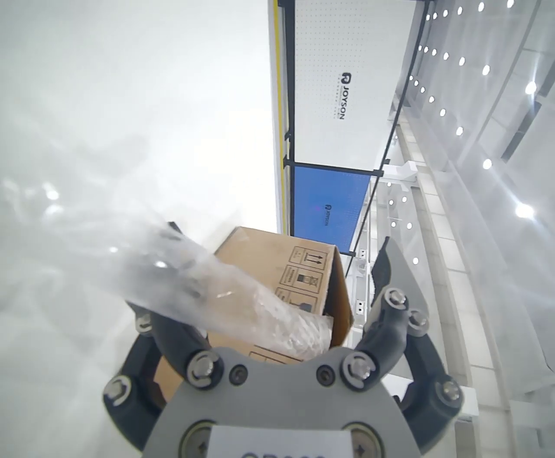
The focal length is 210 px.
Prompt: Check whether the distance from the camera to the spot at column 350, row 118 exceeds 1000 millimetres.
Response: yes

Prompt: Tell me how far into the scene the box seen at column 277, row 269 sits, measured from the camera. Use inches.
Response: 11 inches

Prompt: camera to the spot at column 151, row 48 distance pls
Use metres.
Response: 0.15 metres

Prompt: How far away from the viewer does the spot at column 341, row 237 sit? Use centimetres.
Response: 311 centimetres

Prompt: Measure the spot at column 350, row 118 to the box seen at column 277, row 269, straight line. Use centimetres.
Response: 219 centimetres

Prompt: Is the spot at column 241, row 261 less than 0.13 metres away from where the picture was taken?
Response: no

